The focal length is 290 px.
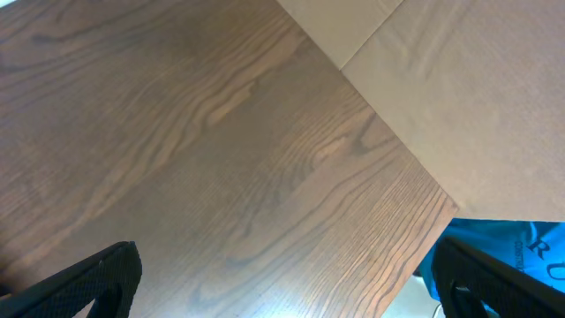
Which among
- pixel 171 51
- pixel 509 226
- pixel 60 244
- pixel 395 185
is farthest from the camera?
pixel 509 226

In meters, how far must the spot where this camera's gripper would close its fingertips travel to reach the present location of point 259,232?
0.398

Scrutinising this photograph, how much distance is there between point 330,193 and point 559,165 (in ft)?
1.047

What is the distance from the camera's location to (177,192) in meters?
0.462

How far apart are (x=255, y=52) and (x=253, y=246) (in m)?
0.353

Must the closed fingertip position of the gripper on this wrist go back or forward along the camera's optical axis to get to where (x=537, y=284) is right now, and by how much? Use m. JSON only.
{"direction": "back", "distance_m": 0.032}

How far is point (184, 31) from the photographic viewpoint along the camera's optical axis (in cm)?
51.7

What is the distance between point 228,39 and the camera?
53.6 cm

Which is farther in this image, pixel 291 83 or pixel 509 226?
pixel 509 226

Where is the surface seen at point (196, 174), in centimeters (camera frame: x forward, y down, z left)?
(47.4, 2.8, 13.8)

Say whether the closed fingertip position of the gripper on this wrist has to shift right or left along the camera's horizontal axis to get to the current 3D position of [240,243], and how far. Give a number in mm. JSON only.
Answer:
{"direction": "left", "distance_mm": 64}

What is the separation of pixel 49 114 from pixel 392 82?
0.558 meters

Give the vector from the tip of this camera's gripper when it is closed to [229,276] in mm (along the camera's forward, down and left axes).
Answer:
(362, 154, 80)

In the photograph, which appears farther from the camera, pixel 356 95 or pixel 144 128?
pixel 356 95

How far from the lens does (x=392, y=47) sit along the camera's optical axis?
0.448 m

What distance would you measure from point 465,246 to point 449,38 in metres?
0.378

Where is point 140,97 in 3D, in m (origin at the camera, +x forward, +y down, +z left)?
(0.477, -0.100, 0.232)

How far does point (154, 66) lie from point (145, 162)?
0.554ft

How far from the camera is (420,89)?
0.462 m

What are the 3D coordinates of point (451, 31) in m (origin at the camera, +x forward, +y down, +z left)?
(0.364, -0.162, -0.220)

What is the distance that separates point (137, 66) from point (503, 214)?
27.22 inches

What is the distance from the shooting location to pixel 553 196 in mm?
411

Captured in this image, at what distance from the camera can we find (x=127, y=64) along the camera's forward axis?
482mm

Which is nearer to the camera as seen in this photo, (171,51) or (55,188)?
(55,188)

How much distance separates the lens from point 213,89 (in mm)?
510

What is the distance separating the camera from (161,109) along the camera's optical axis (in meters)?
0.481

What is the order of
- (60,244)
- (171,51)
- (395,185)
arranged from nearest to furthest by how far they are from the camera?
1. (60,244)
2. (171,51)
3. (395,185)
